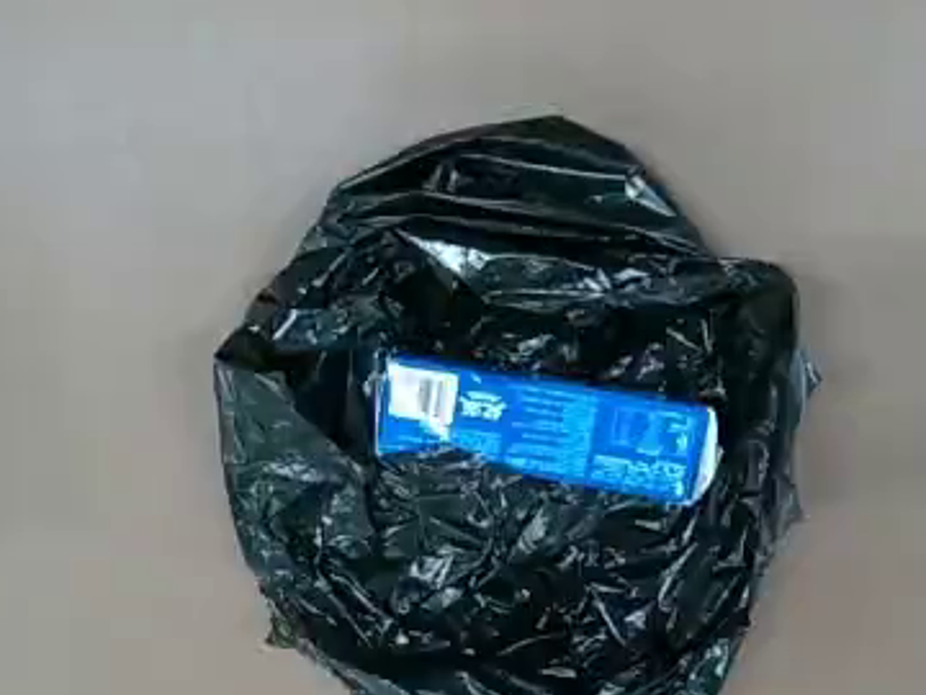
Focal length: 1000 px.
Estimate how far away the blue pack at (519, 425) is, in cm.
53.6
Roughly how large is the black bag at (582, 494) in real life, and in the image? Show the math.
Physical span ≈ 32.5 cm
Opposite edges: (283, 272), (747, 617)
Span in the image = sqrt((747 - 283)^2 + (617 - 272)^2) = 578 px
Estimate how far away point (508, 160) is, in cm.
52.1
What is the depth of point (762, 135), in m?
0.55
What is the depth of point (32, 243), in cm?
56.0
